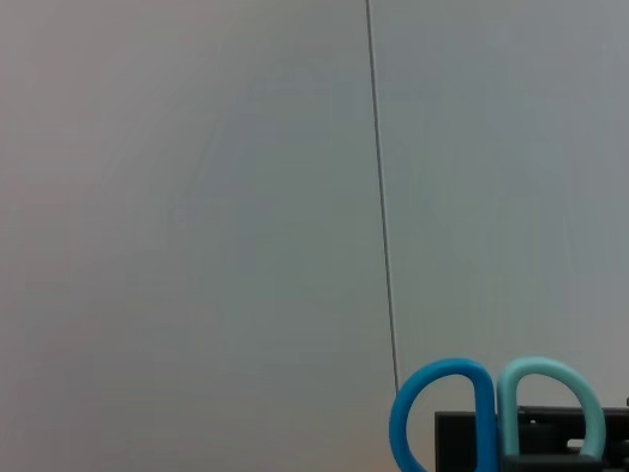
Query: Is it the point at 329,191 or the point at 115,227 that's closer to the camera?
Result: the point at 115,227
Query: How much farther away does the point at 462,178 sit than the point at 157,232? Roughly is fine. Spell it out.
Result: sixteen centimetres
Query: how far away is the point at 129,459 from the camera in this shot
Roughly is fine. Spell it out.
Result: thirty-eight centimetres
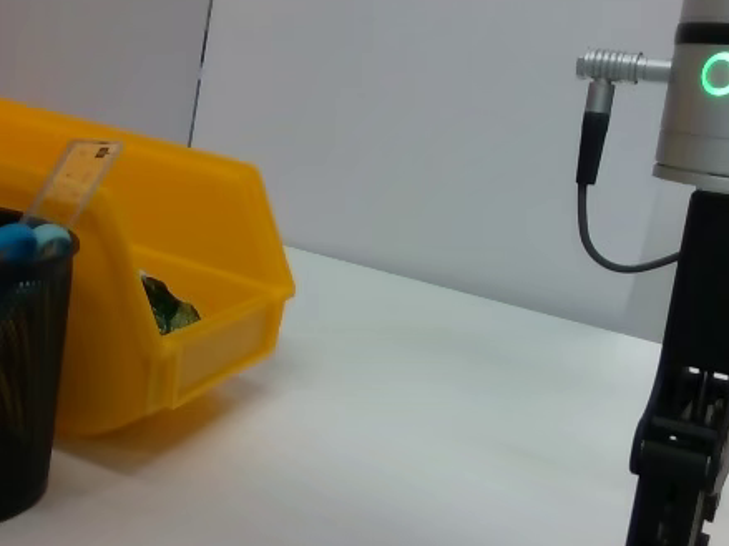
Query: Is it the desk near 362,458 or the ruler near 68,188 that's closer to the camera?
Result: the ruler
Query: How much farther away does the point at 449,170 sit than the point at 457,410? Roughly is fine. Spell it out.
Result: twenty-seven centimetres
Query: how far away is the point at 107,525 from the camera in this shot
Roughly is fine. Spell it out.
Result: thirty-nine centimetres
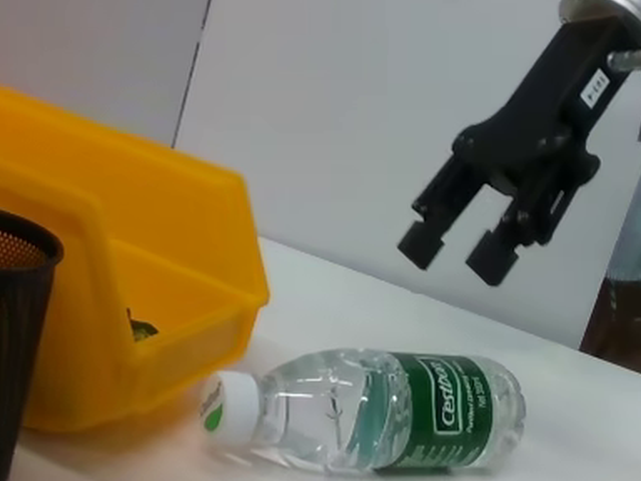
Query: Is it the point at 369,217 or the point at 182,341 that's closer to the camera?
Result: the point at 182,341
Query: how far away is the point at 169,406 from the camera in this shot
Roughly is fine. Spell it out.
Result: fifty-five centimetres
